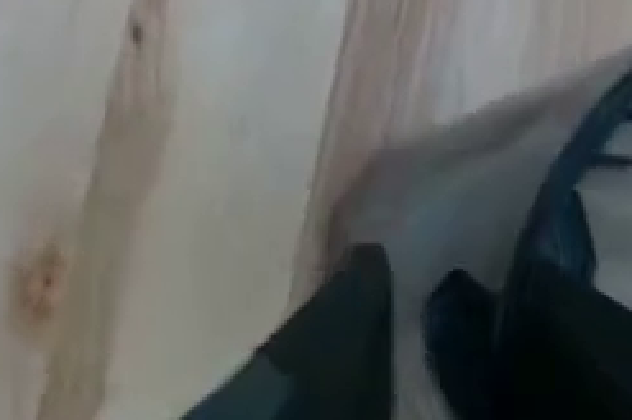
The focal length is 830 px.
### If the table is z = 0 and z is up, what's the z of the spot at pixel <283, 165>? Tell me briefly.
It's 0.0 cm up.

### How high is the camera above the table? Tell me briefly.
The camera is at 18.4 cm.

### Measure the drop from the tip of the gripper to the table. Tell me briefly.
I'd estimate 8.2 cm.

